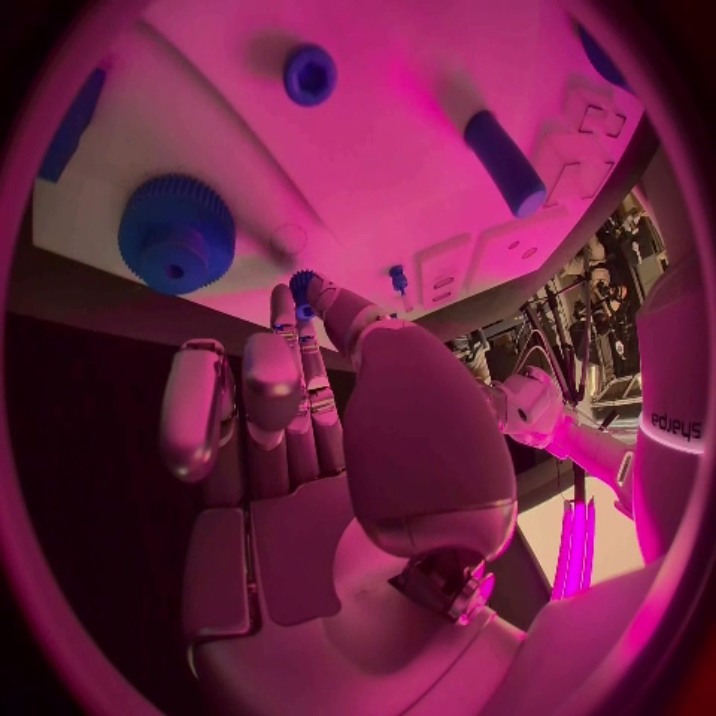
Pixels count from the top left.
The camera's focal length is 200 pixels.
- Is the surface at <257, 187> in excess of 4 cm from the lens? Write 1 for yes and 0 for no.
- 1
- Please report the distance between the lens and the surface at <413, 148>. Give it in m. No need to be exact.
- The surface at <413, 148> lies at roughly 0.07 m from the camera.
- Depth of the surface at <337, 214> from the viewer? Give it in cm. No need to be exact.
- The surface at <337, 214> lies at roughly 9 cm from the camera.
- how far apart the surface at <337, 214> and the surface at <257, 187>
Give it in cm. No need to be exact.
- The distance of the surface at <337, 214> from the surface at <257, 187> is about 4 cm.
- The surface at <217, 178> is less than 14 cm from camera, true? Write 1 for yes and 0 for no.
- 1
